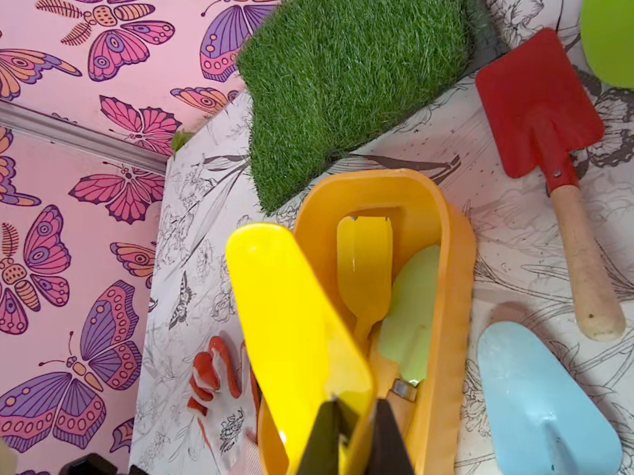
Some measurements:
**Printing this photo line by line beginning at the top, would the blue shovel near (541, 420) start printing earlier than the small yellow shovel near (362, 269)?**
no

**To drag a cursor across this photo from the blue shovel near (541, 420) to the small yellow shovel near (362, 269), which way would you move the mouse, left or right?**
left

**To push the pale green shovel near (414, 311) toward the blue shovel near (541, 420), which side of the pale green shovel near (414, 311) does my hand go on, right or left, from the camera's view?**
left

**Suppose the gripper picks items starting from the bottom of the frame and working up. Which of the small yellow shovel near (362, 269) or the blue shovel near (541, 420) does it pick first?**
the blue shovel

